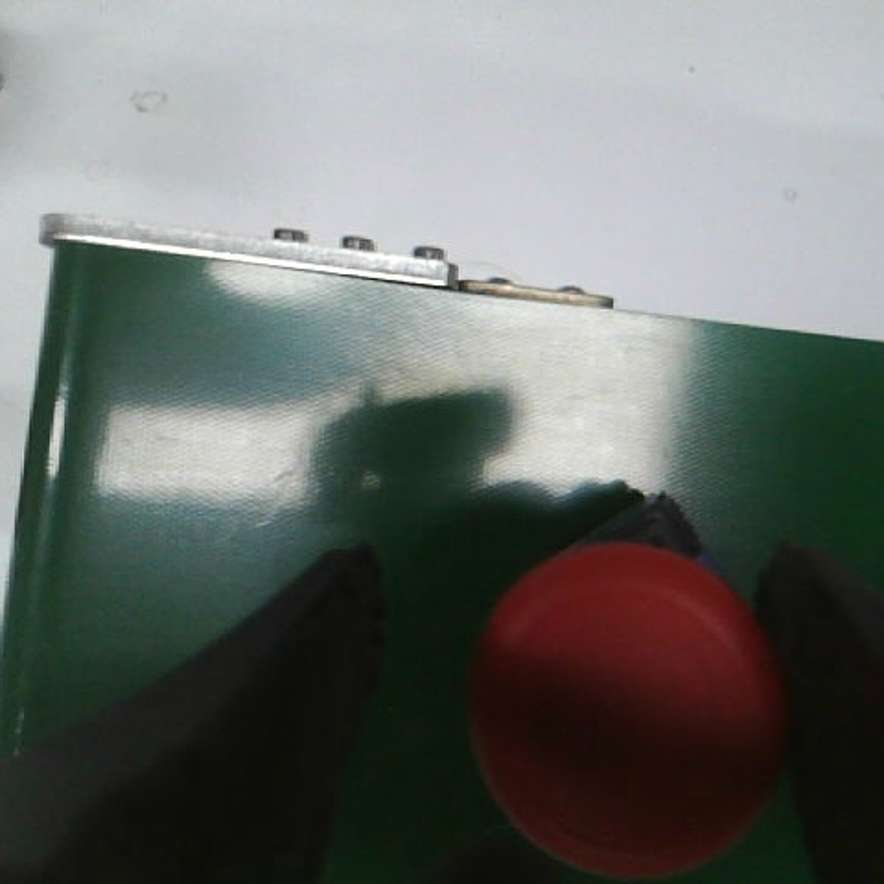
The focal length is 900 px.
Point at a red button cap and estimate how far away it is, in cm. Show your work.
Position in the image: (628, 728)
Edges: (493, 794), (758, 628)
Apparent size = √((758 - 493)² + (794 - 628)²) = 313 px
Actual size ≈ 3.8 cm
Depth = focal length · actual size / apparent size = 900 · 3.8 / 313 = 10.9 cm
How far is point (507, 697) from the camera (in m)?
0.110
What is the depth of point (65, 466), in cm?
17.3
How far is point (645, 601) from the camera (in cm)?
10.9
